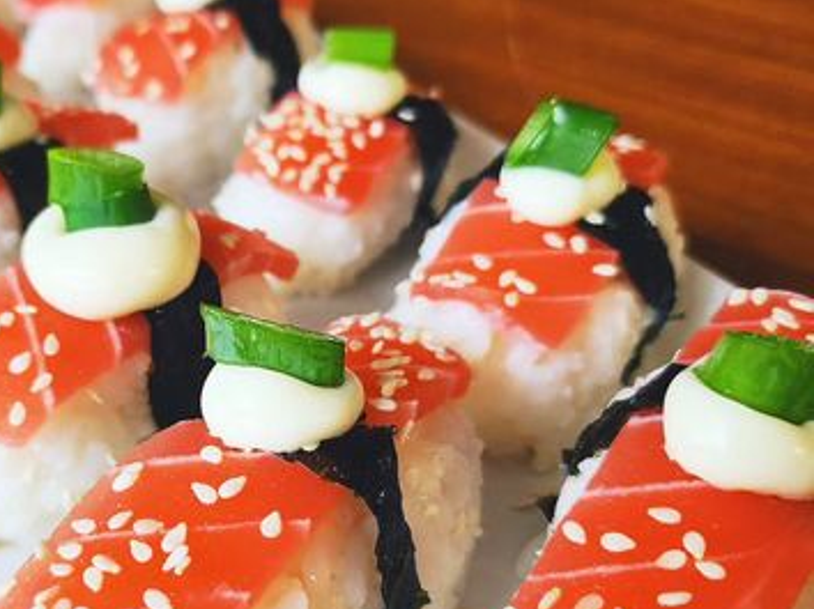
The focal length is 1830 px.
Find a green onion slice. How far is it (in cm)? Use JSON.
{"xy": [274, 348], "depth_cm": 16.7}
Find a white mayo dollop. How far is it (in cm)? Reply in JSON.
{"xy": [111, 263], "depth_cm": 19.1}
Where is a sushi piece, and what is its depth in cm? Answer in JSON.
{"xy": [244, 573], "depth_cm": 15.9}
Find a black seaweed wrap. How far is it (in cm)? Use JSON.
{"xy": [394, 532], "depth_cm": 16.7}
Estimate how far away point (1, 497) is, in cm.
18.7
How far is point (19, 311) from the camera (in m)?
0.193
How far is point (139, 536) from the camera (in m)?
0.162
